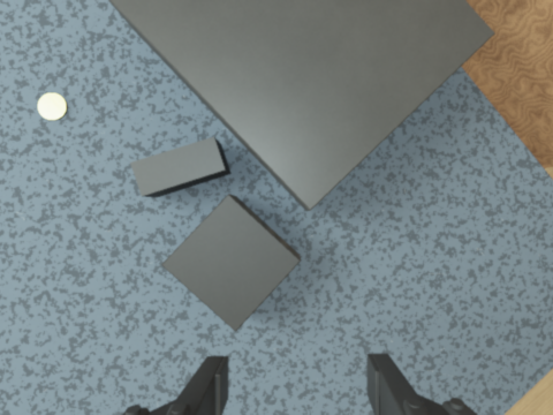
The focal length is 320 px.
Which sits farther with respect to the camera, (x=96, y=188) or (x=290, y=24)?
(x=96, y=188)

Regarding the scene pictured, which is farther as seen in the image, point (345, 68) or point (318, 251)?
point (318, 251)

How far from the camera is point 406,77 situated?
0.198 m

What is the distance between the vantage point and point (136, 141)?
25.7 centimetres

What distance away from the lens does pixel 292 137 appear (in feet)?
0.659

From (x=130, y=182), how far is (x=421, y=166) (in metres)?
0.227

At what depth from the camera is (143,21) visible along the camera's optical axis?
0.206m

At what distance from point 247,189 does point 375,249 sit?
0.366ft

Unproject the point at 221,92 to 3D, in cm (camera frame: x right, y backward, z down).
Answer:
(-3.2, -20.3, -7.2)

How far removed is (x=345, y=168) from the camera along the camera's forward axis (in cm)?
19.9

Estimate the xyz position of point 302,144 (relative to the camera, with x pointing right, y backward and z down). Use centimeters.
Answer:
(1.8, -20.1, -4.0)

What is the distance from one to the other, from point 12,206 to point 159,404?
0.184 meters

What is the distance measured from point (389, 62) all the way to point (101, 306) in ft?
0.884

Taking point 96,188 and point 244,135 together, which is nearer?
point 244,135

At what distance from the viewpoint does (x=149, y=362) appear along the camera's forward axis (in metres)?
0.254

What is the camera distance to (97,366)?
256 mm

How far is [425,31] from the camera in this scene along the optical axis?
0.649 ft
